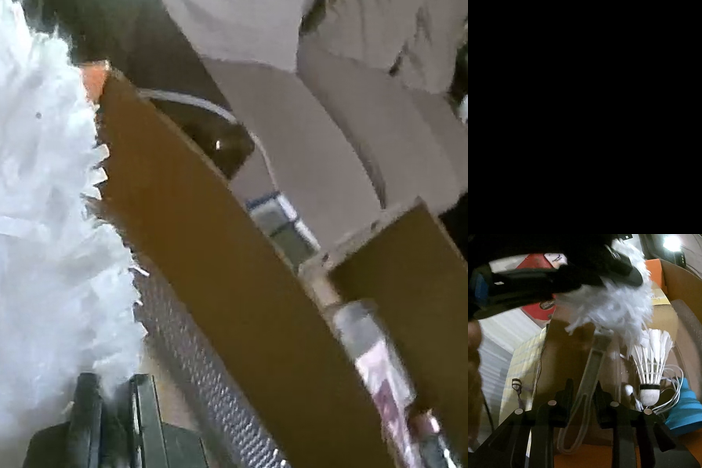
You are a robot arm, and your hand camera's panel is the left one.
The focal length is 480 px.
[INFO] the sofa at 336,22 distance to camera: 118.5 cm
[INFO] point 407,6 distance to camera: 134.0 cm
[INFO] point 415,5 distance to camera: 137.4 cm
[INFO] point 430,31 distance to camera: 153.6 cm
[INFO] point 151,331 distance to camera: 23.2 cm
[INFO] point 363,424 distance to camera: 23.0 cm
